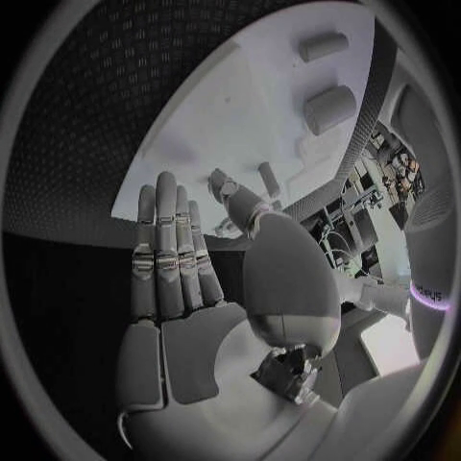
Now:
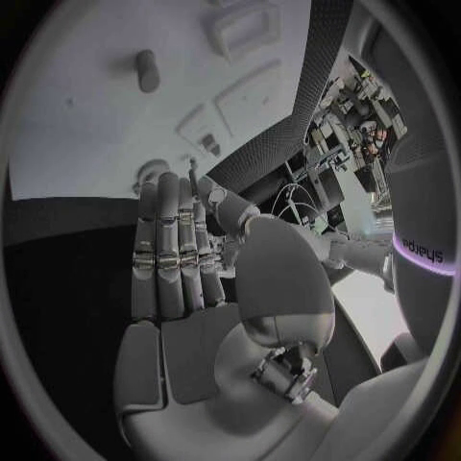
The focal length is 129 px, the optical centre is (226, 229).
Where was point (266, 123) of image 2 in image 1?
[315, 187]
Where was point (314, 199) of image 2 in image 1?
[349, 242]
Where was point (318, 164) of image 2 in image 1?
[353, 205]
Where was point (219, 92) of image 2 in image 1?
[291, 175]
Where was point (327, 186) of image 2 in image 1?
[362, 228]
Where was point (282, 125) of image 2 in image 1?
[326, 185]
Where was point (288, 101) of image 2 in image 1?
[333, 170]
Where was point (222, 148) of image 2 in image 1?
[281, 205]
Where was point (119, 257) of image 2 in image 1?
hidden
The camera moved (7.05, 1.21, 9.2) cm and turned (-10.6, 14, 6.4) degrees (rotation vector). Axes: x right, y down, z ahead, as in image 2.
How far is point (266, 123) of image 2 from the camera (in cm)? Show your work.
In image 1: (315, 187)
Lens distortion: too large to triangulate
Estimated depth ≈ 25.7 cm
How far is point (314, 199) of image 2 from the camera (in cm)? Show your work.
In image 1: (349, 242)
Lens distortion: too large to triangulate
Estimated depth ≈ 118.1 cm
